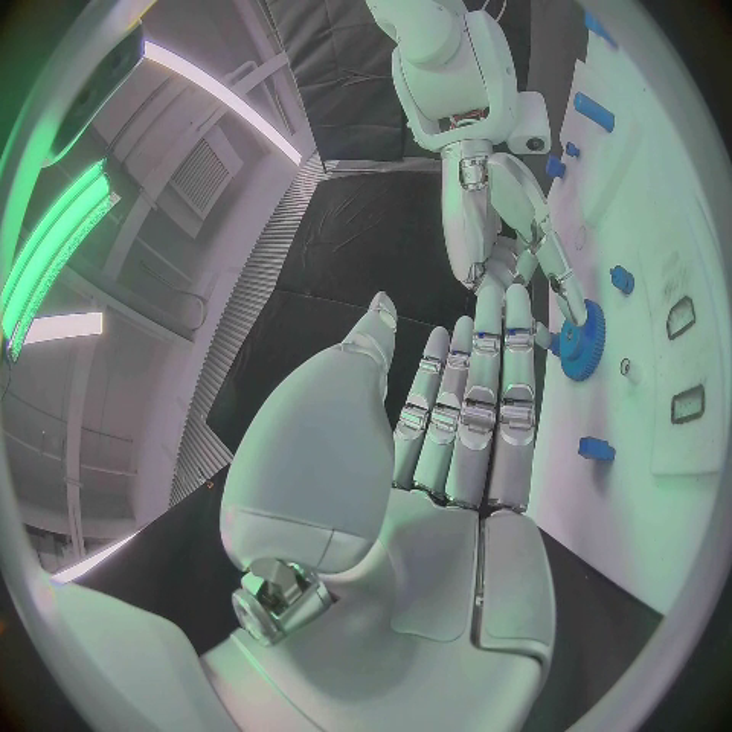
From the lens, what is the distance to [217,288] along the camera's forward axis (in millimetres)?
1434

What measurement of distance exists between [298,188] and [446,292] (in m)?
1.496

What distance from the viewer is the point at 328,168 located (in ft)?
4.133

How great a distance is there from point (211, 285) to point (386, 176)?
62.00 inches

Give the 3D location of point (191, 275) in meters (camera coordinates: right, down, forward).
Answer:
(-1.642, -0.689, 1.403)

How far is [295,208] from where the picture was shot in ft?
4.402

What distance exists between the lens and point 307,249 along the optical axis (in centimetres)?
107.1

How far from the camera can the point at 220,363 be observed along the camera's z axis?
121.9 cm

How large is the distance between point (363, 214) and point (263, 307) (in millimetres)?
713

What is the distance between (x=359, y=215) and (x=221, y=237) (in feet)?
4.710

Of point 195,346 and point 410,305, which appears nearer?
point 410,305

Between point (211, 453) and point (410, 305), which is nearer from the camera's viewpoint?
point (410, 305)

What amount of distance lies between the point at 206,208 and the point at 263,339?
1558mm

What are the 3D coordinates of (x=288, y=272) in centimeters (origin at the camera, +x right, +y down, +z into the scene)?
(-46.3, -44.6, 108.6)

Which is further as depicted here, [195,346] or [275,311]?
[195,346]

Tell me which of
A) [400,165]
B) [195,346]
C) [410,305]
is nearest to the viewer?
[410,305]

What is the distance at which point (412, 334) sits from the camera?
0.753 meters

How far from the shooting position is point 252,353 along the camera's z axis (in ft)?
3.393

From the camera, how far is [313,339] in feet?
2.964

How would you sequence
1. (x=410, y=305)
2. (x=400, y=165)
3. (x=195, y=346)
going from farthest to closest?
(x=195, y=346) > (x=400, y=165) > (x=410, y=305)

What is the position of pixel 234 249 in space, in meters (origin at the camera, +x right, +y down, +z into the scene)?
(-1.187, -0.839, 1.463)

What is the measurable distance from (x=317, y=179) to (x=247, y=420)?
1.493 meters

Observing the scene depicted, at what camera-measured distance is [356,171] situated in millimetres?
1119
